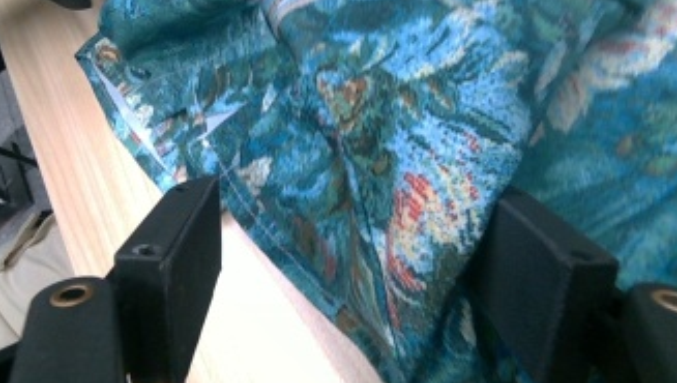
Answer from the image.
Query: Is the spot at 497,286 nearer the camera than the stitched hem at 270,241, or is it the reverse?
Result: The spot at 497,286
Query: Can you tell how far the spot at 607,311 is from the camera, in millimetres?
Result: 75 mm
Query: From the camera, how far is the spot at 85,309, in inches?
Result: 2.4 in
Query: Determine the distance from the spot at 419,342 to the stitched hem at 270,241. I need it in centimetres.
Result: 7.3 cm
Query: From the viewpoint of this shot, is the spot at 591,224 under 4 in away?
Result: No
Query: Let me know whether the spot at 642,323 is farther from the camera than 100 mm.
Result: No
